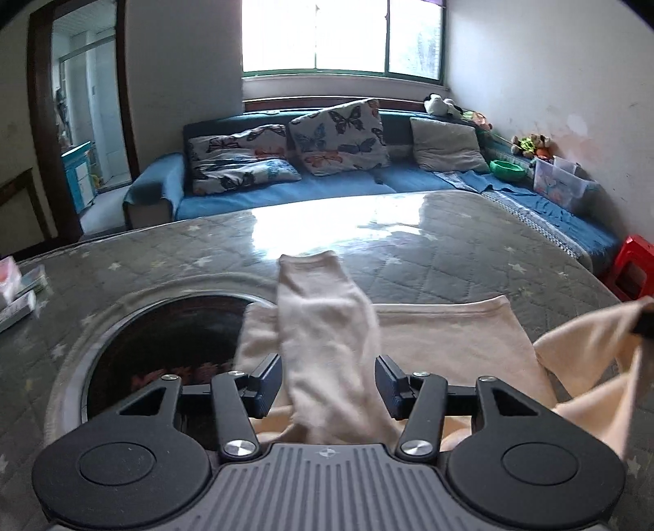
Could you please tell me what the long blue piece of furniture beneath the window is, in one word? Sofa
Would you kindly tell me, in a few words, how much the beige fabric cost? Can't tell; no price is visible.
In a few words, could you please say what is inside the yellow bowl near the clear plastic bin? The bowl is green, not yellow.
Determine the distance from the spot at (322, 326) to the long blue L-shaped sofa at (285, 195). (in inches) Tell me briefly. roughly 48.5 inches
